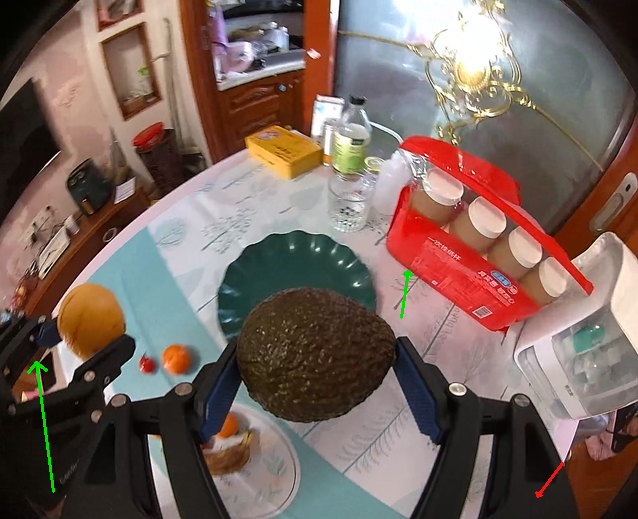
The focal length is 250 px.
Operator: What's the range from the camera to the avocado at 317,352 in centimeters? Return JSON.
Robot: {"result_cm": 8.1}
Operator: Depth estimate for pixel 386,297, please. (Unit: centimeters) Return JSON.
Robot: {"result_cm": 39.1}
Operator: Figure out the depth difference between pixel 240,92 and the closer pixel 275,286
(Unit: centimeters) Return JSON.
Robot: {"result_cm": 63.3}
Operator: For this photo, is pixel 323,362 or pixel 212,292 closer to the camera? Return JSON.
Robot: {"result": "pixel 323,362"}
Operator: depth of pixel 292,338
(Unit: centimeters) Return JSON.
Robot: {"result_cm": 8.3}
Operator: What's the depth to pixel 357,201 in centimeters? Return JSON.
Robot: {"result_cm": 38.8}
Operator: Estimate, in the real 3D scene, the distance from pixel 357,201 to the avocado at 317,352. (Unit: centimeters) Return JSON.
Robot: {"result_cm": 34.7}
